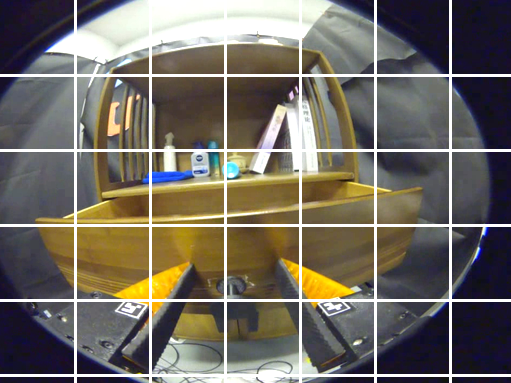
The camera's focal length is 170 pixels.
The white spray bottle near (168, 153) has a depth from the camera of 58.0 cm.
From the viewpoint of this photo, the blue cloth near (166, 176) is 49.0 cm away.
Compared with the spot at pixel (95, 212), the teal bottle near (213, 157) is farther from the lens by 42.4 cm.
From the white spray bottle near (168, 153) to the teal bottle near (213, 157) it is 17.0 cm.
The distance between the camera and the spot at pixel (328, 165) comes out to 44.0 cm.
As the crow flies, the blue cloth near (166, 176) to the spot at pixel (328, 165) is 47.7 cm.
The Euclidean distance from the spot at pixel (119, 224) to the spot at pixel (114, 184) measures 29.2 cm.
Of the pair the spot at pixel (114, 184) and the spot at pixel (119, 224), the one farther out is the spot at pixel (114, 184).
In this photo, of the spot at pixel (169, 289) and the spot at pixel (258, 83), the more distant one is the spot at pixel (258, 83).
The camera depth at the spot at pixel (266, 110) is 65.3 cm.
